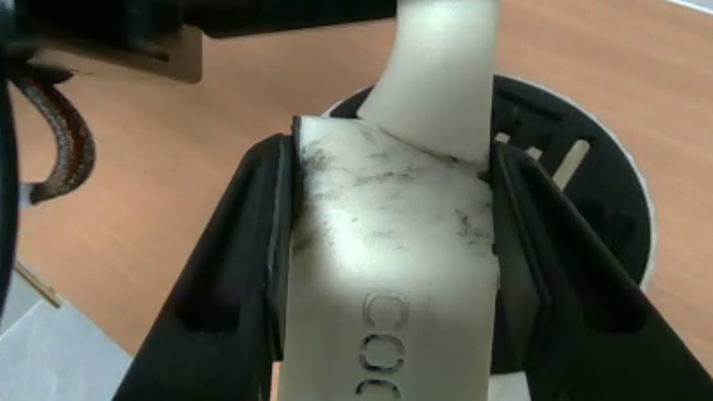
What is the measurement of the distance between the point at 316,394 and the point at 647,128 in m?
0.477

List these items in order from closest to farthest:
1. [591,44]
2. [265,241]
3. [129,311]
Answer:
[265,241]
[129,311]
[591,44]

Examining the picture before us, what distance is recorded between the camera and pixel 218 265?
9.0 centimetres

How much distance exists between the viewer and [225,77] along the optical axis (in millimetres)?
576

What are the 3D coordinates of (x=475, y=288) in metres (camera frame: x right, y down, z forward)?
(0.023, 0.017, 0.112)

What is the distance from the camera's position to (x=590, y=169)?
9.07 inches

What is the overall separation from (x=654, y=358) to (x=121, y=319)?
1.359 feet

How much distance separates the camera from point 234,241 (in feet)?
0.309

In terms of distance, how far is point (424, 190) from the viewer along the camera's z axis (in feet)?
0.372

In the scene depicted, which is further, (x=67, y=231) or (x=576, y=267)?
(x=67, y=231)

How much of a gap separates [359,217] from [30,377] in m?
1.431

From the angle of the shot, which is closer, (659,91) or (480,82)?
(480,82)

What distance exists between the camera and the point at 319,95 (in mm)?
550

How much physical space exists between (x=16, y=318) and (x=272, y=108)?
1108 mm

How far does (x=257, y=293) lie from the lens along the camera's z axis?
0.084 meters

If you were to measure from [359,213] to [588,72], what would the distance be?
502 millimetres

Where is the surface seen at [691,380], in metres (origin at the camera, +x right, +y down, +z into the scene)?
(0.043, 0.023, 0.073)

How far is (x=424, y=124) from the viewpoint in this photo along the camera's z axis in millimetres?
115

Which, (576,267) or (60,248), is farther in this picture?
(60,248)

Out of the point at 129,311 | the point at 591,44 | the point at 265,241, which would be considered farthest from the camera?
the point at 591,44

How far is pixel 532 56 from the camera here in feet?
1.845

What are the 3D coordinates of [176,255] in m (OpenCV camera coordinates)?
(-0.144, 0.044, 0.453)
